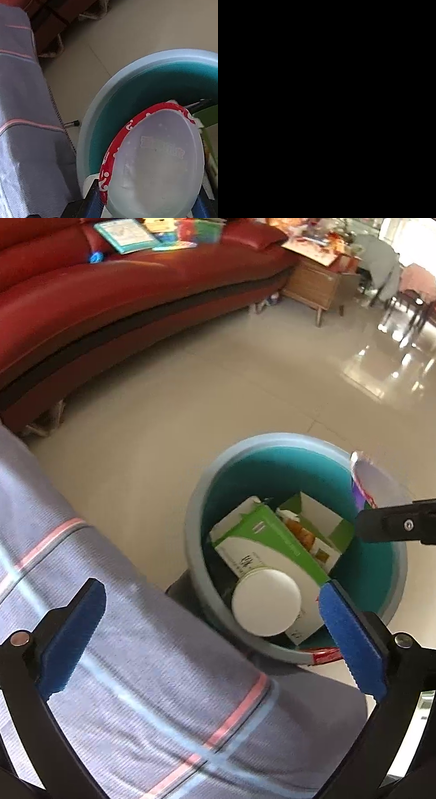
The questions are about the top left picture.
farther target (point column 29, row 67, point column 35, row 198): Point column 29, row 67
farther target (point column 160, row 88, point column 208, row 18): Point column 208, row 18
farther target (point column 19, row 172, point column 120, row 127): Point column 120, row 127
point column 20, row 42 observed depth: 15.4 inches
distance from point column 29, row 67 to point column 160, row 88: 9.0 inches
point column 120, row 127–point column 35, row 198 distance: 5.7 inches
true distance point column 208, row 18 to point column 20, row 42: 24.7 inches
